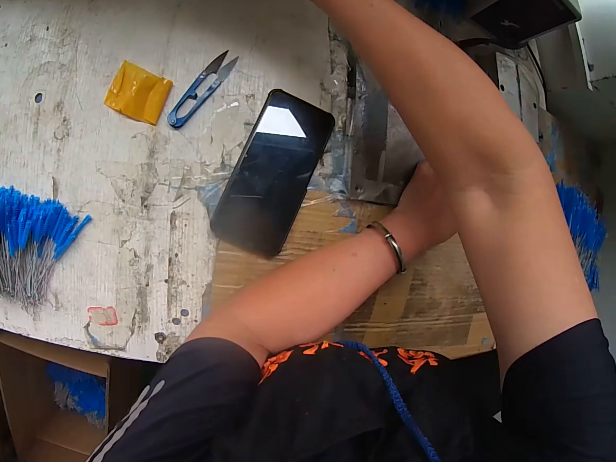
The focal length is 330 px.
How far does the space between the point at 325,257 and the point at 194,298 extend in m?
0.148

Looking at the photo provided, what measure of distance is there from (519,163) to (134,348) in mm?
408

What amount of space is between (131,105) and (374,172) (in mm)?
272

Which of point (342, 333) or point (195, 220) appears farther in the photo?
point (342, 333)

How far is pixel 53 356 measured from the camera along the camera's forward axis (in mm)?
473

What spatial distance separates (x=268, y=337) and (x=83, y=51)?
37.0 centimetres

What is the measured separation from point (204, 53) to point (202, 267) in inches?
9.24

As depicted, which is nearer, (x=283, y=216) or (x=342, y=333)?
(x=283, y=216)

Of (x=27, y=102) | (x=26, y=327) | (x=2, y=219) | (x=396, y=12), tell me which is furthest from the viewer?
(x=26, y=327)

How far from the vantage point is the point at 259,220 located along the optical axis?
32.8 centimetres

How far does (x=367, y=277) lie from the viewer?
318 millimetres

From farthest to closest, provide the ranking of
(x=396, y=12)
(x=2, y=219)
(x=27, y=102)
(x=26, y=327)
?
(x=26, y=327) > (x=27, y=102) > (x=2, y=219) > (x=396, y=12)

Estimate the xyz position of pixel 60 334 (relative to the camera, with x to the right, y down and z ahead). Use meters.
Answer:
(-0.289, 0.132, 0.293)

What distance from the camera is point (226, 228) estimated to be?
322 mm

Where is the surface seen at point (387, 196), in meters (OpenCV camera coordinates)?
(0.092, -0.038, 0.366)

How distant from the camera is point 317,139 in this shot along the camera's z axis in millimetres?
343

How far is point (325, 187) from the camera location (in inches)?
13.92

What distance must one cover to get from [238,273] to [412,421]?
22.9 cm

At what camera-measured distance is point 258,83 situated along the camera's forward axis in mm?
323

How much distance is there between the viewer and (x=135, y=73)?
269 millimetres

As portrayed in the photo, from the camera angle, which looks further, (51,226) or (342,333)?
(342,333)

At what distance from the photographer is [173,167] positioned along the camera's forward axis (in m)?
0.310

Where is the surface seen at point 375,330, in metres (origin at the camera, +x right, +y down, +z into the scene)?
(0.089, 0.125, 0.395)
